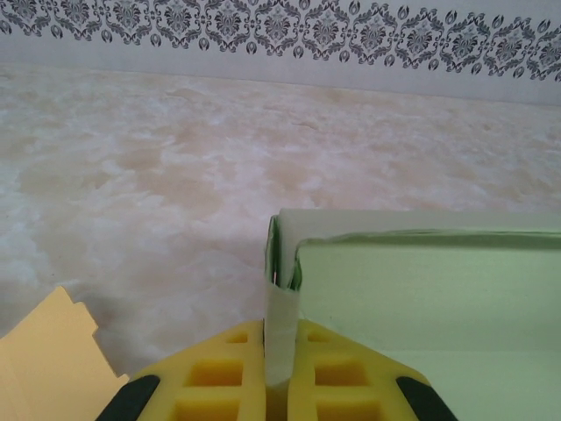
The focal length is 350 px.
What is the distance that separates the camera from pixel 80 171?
289mm

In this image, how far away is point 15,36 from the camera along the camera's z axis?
0.420 metres

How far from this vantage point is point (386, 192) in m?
0.303

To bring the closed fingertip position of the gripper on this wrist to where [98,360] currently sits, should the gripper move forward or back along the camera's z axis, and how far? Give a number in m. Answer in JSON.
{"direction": "forward", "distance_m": 0.056}

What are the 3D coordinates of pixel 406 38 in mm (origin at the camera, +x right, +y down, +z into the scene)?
(165, -219, 427)

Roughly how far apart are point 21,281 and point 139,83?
0.982 feet

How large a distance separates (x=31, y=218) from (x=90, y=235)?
0.160ft

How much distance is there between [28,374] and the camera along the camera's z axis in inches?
6.02

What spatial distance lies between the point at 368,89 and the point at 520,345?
1.366ft

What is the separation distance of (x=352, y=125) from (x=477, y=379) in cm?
31.4

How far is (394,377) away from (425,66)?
48.1 cm

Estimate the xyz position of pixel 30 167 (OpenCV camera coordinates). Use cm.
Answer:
(-20.6, -3.8, 28.7)

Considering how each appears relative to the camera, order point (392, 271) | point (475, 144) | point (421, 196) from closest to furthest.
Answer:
1. point (392, 271)
2. point (421, 196)
3. point (475, 144)

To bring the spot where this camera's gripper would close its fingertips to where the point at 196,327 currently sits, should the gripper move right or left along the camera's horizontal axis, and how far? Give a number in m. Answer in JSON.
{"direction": "left", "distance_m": 0.045}

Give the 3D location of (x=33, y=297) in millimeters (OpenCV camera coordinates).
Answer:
(-141, 49, 199)

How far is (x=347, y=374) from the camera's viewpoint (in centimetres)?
7.2

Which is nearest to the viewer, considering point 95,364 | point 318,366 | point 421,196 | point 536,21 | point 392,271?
point 318,366

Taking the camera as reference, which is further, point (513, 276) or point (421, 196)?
point (421, 196)

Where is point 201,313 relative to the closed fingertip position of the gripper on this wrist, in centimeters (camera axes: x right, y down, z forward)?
(-4.4, 2.4, 10.7)

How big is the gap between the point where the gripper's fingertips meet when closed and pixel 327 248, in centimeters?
2.8

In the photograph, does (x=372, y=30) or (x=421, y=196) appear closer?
(x=421, y=196)

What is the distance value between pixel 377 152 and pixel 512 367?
10.34 inches

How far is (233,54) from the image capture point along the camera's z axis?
1.437 ft

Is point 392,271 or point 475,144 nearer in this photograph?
point 392,271

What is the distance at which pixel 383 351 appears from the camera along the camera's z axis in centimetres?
11.1

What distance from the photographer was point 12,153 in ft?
0.986

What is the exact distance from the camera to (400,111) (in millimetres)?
428
